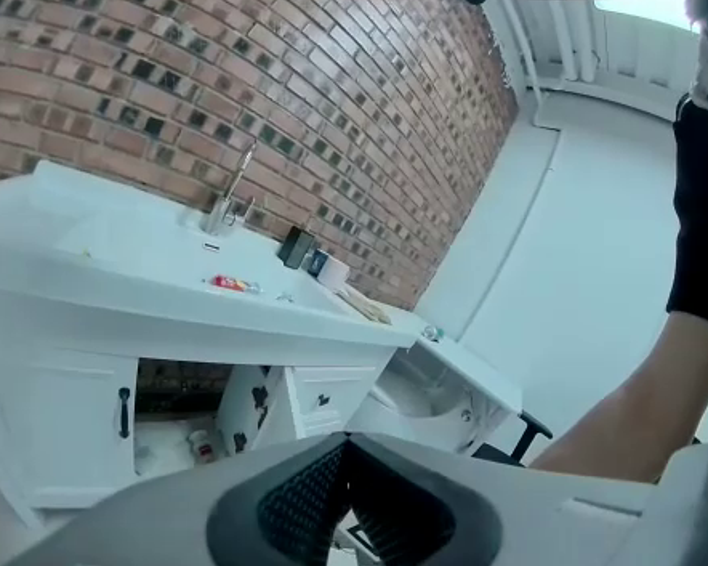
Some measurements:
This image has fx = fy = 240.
Where in the image do you see an open door, and how far from the camera (in inches)?
Answer: <242, 406>, 21.7 inches
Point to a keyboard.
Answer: This photo doesn't show any keyboard.
Point <361, 255> from point <273, 218>, distance, in inches?
Answer: The distance is about 18.3 inches.
